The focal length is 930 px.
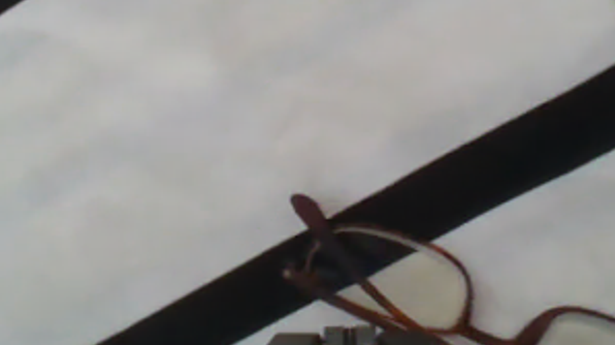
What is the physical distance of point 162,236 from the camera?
0.282 metres

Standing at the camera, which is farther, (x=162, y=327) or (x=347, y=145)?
(x=162, y=327)

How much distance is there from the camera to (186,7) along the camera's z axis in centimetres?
25.5

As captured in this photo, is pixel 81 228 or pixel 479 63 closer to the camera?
pixel 479 63

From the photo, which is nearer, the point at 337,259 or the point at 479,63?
the point at 479,63

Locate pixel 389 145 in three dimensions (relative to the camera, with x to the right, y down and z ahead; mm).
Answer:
(23, -8, 263)

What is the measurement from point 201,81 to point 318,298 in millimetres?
74

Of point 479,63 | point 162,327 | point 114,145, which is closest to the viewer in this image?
point 479,63

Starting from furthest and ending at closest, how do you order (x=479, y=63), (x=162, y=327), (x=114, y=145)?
(x=162, y=327)
(x=114, y=145)
(x=479, y=63)

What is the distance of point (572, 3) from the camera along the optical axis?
24.2 centimetres

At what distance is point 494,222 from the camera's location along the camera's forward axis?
0.268 m

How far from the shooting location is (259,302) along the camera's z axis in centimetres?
28.7

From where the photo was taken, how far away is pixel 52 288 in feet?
0.961

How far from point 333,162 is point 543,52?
0.067 meters

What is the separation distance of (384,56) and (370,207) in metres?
0.045

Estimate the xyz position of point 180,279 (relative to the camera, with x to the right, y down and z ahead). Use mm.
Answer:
(-38, 32, 287)

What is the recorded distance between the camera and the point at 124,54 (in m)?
0.263

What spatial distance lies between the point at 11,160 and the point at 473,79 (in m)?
0.136

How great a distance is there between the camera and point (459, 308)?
0.279 m

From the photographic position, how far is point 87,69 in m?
0.266

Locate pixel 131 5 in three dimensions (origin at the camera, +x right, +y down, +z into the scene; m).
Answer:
(-0.049, -0.046, 0.257)

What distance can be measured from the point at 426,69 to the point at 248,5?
5.2 centimetres
